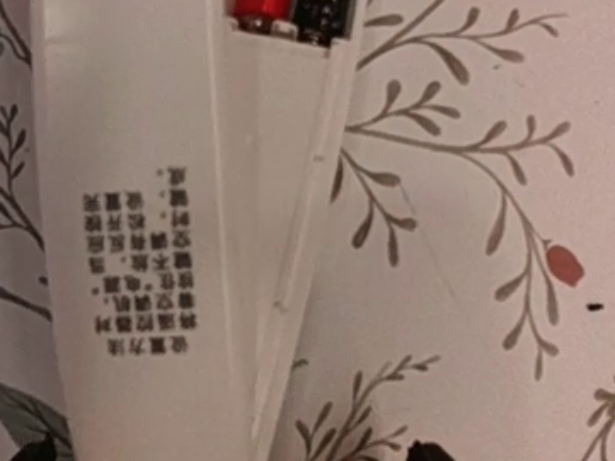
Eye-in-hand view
In this image, which is closer: point (x=251, y=55) or point (x=557, y=193)? Answer in a sentence.

Point (x=251, y=55) is closer to the camera.

Say how far point (x=96, y=259) is from point (x=576, y=269). Measure in cm. Tell me briefly.

Around 9.9 centimeters.

Find the depth of point (x=576, y=269). Measure in cm. Tell me briefly.

About 12.1 centimeters.

Quick check: how far is point (x=251, y=55) from point (x=581, y=392)? Measure in cm. Answer in a sentence.

My estimate is 10.0 centimeters.

